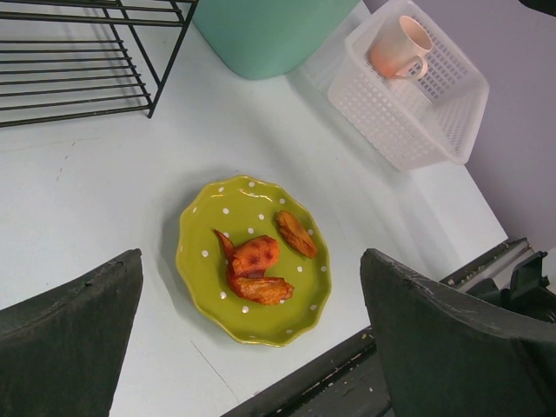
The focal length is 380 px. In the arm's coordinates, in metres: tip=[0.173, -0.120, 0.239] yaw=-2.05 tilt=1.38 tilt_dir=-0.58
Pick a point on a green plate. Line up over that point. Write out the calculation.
Green plate: at (237, 203)
Going straight down, the gripper lands at: (131, 341)
Gap right in the image ≈ 0.099 m
Gap up in the image ≈ 0.163 m
Image right, in the arm's axes = (cos(yaw), sin(yaw)) = (cos(-2.05), sin(-2.05)) = (-0.461, -0.887)
Image up, in the arm's axes = (-sin(yaw), cos(yaw)) = (0.887, -0.461)
Move = gap right × image right + gap up × image up = 0.099 × (-0.461, -0.887) + 0.163 × (0.887, -0.461) = (0.099, -0.163) m
Goal = tip + move = (0.173, -0.120) + (0.099, -0.163) = (0.272, -0.283) m
Distance to move = √(0.099² + (-0.163)²) = 0.191 m
Lined up already (within 0.02 m)? 0.191 ≥ 0.02, so no
